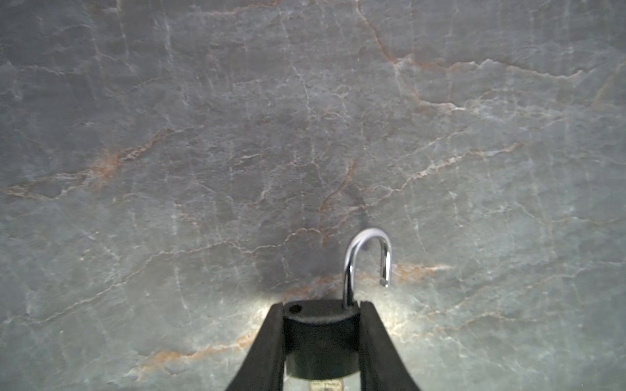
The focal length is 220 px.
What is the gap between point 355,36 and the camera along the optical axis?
0.362ft

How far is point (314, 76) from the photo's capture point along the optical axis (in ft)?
0.365

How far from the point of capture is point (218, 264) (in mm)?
116

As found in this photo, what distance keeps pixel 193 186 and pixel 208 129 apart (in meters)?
0.028

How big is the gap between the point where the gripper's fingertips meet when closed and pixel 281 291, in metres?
0.030

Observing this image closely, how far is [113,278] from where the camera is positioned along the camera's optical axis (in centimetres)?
11.6

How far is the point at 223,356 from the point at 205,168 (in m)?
0.096

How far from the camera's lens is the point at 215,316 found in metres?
0.118

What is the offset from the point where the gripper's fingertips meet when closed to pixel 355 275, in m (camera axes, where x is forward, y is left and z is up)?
(0.024, -0.022, 0.009)

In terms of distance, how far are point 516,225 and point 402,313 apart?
0.249 feet

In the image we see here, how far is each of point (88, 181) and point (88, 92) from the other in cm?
4.2

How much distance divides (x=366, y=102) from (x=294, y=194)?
0.188 ft

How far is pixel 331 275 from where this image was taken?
0.118 metres

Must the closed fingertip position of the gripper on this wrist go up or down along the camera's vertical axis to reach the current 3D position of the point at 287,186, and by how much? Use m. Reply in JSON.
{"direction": "up", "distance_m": 0.054}

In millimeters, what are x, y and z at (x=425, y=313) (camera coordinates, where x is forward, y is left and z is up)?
(121, -60, -62)

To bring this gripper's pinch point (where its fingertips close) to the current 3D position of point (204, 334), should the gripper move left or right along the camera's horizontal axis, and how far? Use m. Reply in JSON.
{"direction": "left", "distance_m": 0.060}

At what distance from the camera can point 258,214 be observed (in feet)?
0.377

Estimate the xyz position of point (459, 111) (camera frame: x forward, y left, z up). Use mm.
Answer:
(114, -74, 39)

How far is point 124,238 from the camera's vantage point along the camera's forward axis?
0.114m

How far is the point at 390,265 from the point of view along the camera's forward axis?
11.7 cm

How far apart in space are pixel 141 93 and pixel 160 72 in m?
0.014

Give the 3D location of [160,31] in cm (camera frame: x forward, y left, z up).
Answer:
(10.8, 7.7, 7.5)
